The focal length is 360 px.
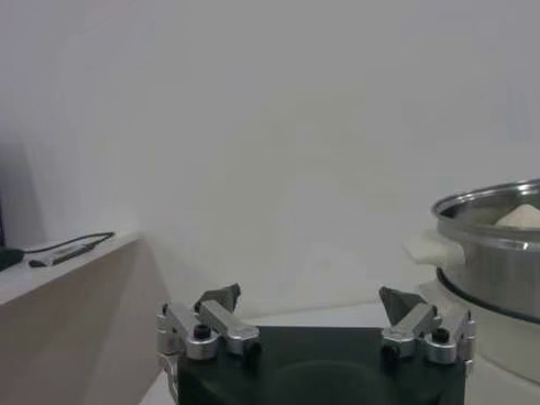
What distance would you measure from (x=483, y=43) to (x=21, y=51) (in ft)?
2.880

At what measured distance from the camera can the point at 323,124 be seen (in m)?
0.667

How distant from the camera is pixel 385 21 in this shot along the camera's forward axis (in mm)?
632

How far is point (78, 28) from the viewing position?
2.372ft

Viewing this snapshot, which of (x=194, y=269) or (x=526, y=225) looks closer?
(x=526, y=225)

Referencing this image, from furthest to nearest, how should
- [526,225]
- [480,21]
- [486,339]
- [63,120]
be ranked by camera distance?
[63,120], [480,21], [526,225], [486,339]

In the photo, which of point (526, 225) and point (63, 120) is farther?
point (63, 120)

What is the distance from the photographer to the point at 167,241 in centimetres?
74.1

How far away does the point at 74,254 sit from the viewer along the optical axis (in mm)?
548

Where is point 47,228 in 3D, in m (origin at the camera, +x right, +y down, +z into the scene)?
(-0.458, 0.054, 0.780)

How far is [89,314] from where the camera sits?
0.786m

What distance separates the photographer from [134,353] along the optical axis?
2.565 feet

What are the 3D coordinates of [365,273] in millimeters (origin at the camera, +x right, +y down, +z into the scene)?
(185, 137, 685)

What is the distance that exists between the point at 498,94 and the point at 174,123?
601 mm

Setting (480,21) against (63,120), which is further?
(63,120)

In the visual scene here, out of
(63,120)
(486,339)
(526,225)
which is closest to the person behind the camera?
(486,339)

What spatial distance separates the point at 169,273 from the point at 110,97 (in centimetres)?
36.5

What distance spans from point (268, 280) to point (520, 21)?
2.150 ft

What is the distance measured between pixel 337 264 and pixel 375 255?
75 millimetres

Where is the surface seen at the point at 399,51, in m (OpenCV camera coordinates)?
(0.234, -0.272, 0.633)

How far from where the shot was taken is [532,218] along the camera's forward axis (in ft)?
1.261

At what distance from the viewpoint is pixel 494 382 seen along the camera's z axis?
1.005 ft

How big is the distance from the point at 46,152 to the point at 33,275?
14.68 inches
